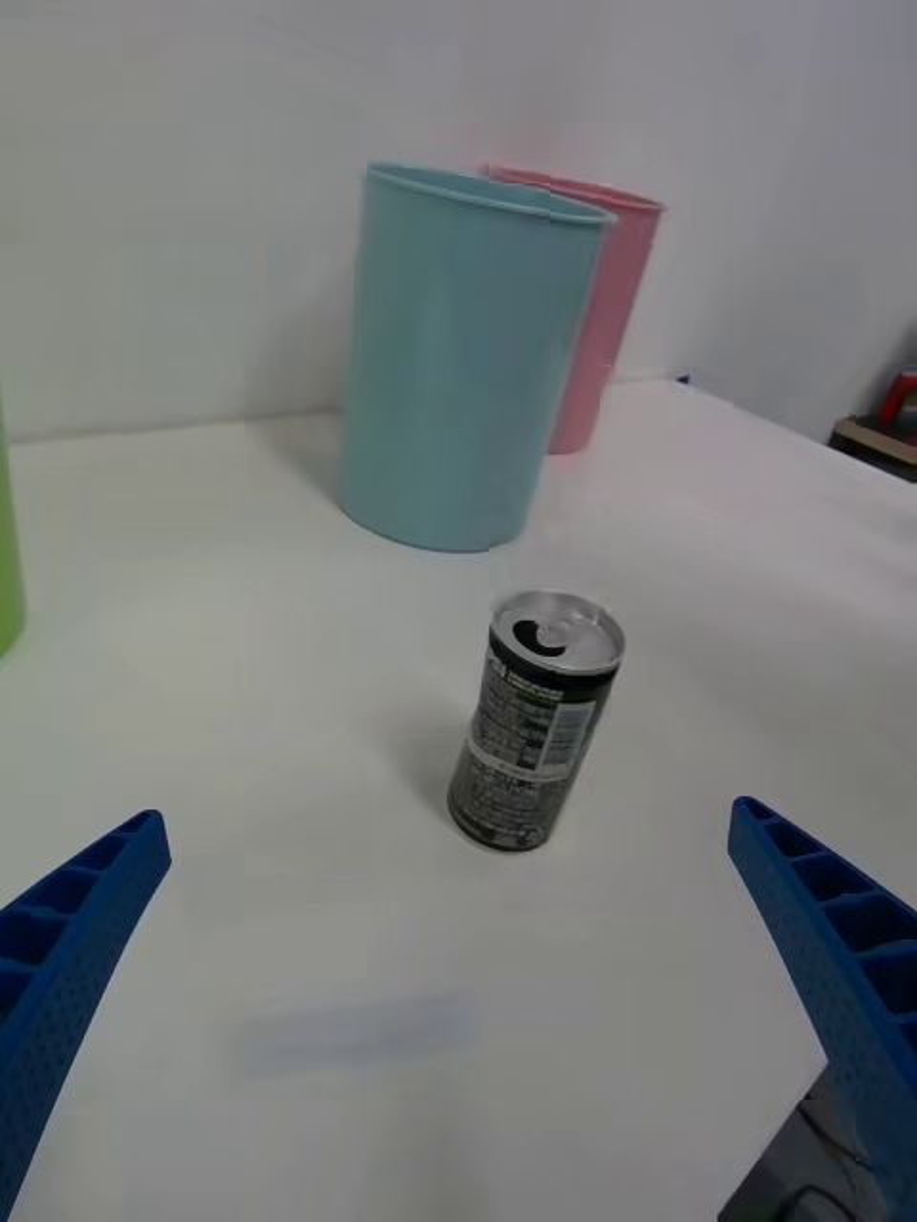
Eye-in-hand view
<question>Hmm, which would you say is smaller in real life, the light blue bin at x=467, y=325 or the can at x=545, y=680?</question>
<answer>can</answer>
<question>Depth relative to the camera, the light blue bin at x=467, y=325 vs the can at x=545, y=680: closer or farther?</question>
<answer>farther</answer>
<question>Across the image, toward the pink bin at x=621, y=260, which way does the light blue bin at x=467, y=325 need to go? Left or right?</question>
<answer>right</answer>
<question>In screen terms, is the pink bin at x=621, y=260 up or down from the can at x=545, y=680?</question>
<answer>up</answer>
<question>To get to the can at x=545, y=680, which way along the depth axis does the pink bin at x=621, y=260 move, closer to the camera or farther from it?</question>
<answer>closer</answer>
<question>To drag the light blue bin at x=467, y=325 across to the can at x=545, y=680, does it go up or down in the image?</question>
<answer>down</answer>
